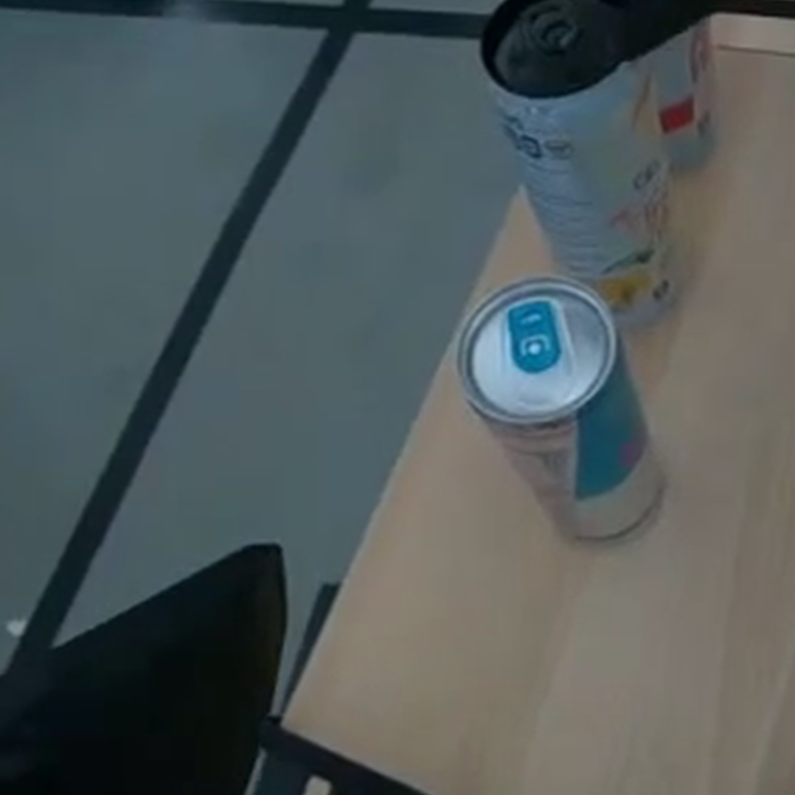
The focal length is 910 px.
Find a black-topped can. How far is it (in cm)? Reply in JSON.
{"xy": [574, 96], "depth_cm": 29.4}
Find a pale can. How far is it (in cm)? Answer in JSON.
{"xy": [686, 125], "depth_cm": 42.6}
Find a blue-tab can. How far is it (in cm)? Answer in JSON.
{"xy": [543, 366], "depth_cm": 28.1}
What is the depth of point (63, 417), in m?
1.80
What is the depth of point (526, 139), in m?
0.32
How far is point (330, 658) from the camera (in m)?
0.40
